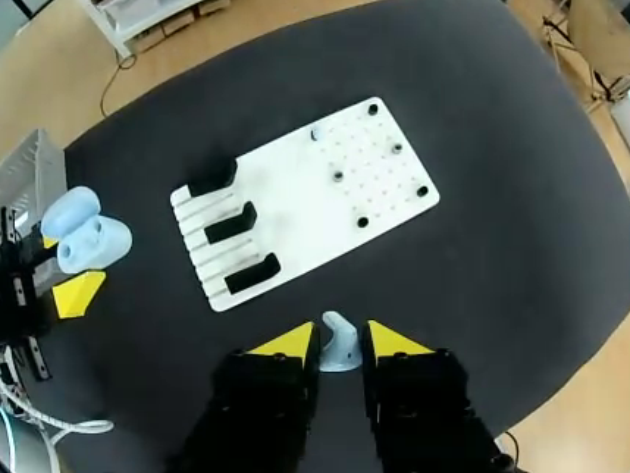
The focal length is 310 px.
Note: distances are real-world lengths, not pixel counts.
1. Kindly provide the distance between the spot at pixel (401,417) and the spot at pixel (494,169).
38.2 cm
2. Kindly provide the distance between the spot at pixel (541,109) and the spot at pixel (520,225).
20.6 cm
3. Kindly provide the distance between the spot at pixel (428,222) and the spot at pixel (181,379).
36.4 cm
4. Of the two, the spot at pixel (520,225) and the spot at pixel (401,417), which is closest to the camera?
the spot at pixel (401,417)
